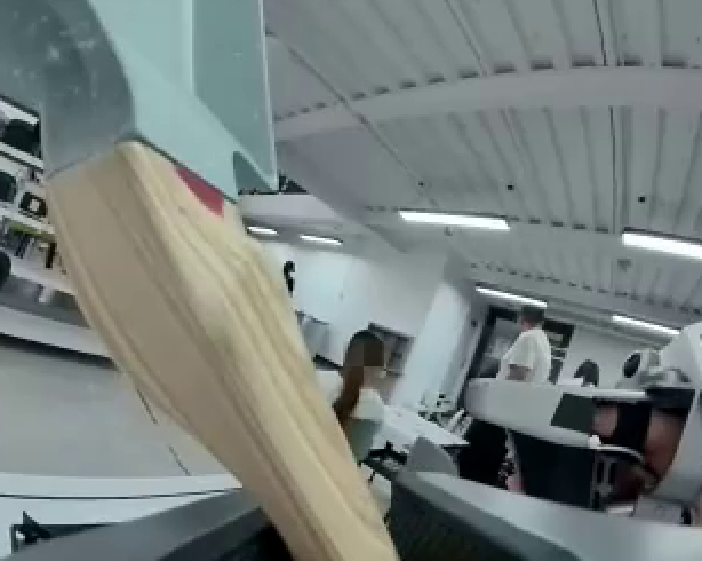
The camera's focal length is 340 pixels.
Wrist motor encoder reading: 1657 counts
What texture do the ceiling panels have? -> Ribbed, with parallel ridges
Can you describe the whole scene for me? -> A long piece of pale wood, joined to a smooth grey-green part, fills much of the view up close. Behind it is a bright white indoor workspace with lit ceiling lights, shelves on the left, and desks and equipment on the right. People are visible in the background, and the view is tilted.
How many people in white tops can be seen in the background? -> Two people
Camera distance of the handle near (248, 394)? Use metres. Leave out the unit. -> 0.07
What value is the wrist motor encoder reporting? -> 1657 counts
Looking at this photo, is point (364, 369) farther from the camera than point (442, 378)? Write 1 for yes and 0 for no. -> 0
